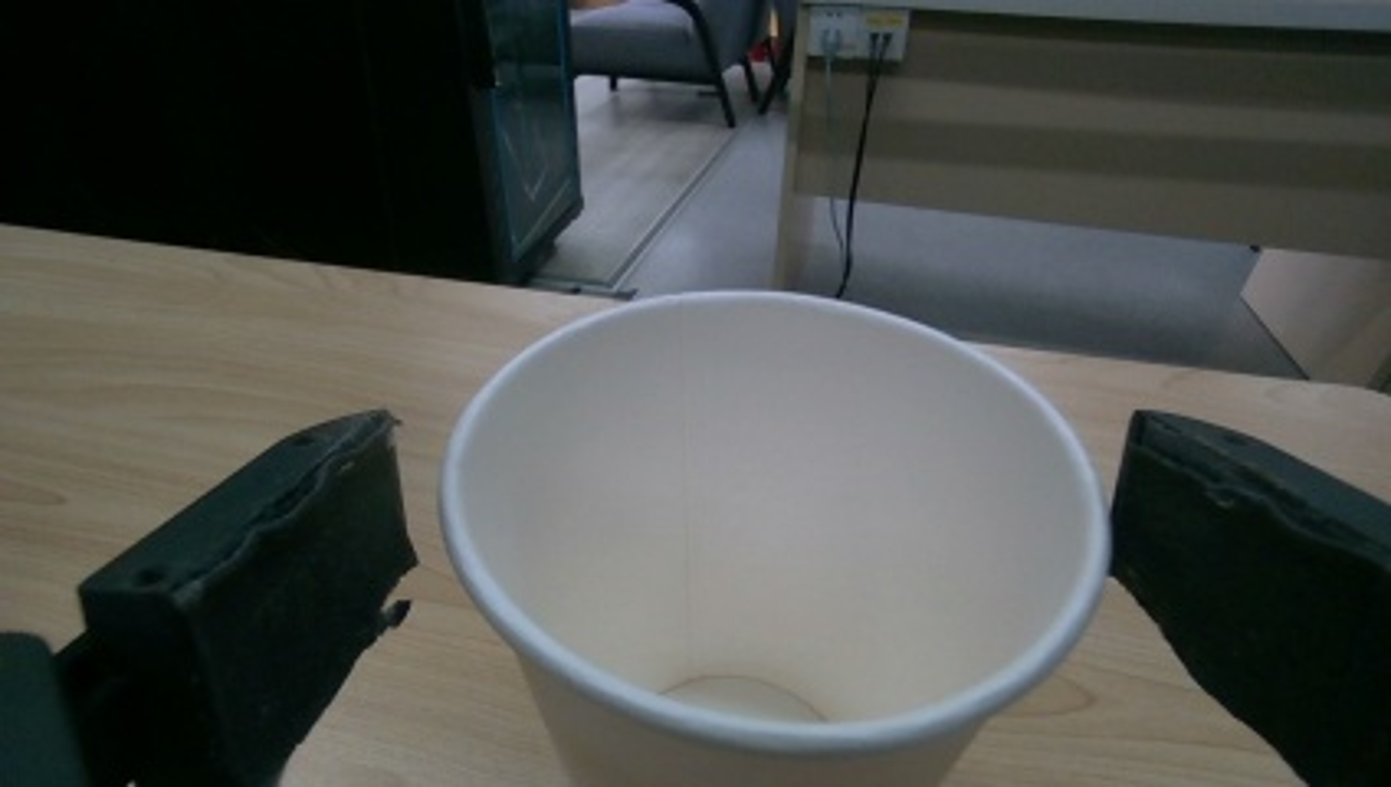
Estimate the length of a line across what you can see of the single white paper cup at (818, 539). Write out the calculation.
Physical size: about 7.0 cm
Endpoints: (447, 539), (1107, 539)
Size in pixels = 1107 - 447 = 660 px
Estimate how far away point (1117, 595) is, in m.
0.216
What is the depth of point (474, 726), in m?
0.178
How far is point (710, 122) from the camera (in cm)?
322.5
